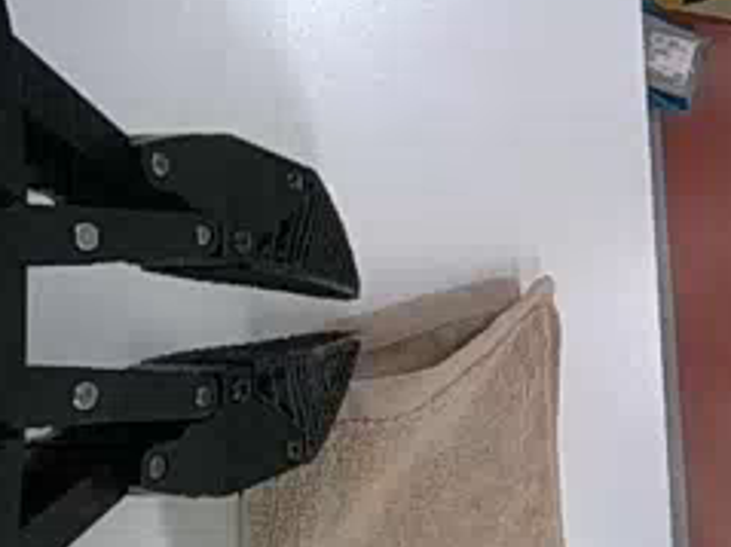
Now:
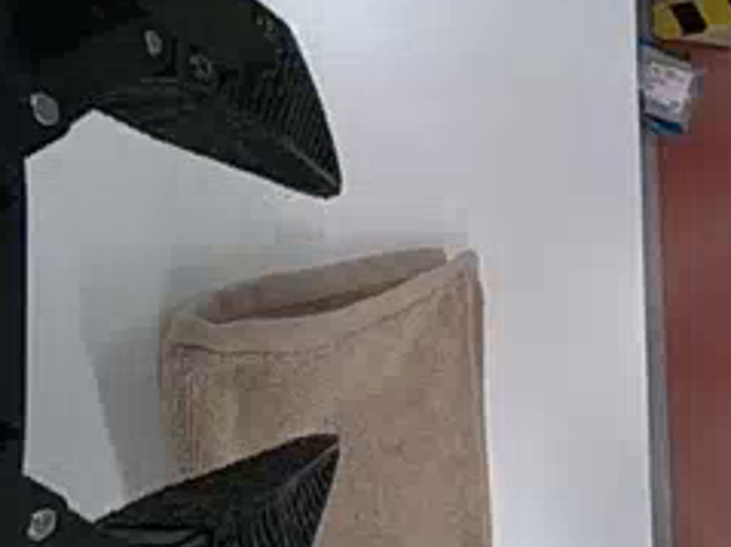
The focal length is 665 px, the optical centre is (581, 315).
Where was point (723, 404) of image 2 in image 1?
out of view
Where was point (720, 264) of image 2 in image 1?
[729, 249]
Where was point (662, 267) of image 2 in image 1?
[669, 252]
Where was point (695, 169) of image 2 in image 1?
[701, 149]
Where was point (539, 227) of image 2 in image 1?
[515, 132]
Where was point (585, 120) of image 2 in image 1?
out of view
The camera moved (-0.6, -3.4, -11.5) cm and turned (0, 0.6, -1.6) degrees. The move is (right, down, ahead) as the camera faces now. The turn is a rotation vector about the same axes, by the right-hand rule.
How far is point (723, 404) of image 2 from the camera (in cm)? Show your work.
Match in image 1: out of view, so can't triangulate
Depth ≈ 292.0 cm
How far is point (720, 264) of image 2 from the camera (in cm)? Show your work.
Match in image 1: (729, 249)
Lens distortion: small
Corrected for the turn = (729, 249) rotated by (0, -0.6, 1.6) degrees = (723, 253)
Shift in y = 253 − 264 = -11 px
Pixels from centre = 253 − 315 = -62 px
Depth = (focal length × move down − pixels from centre × move ahead) / shift = (665 × (-3.4) − (-62) × (-11.5)) / (-11) = (-2261 − 713) / (-11) = -2974 / (-11) = 270.4 cm
